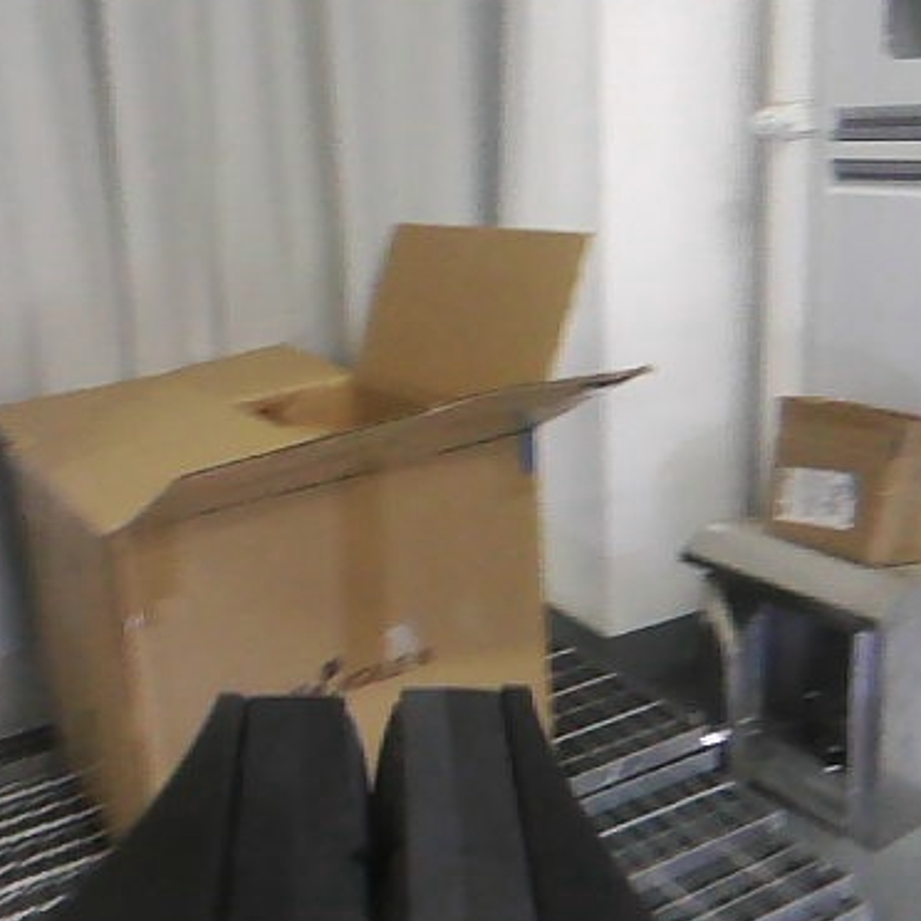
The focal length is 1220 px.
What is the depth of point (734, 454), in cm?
207.5
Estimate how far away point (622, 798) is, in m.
1.49
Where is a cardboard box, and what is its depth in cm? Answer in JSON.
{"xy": [857, 469], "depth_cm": 162.5}
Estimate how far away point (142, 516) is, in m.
1.07
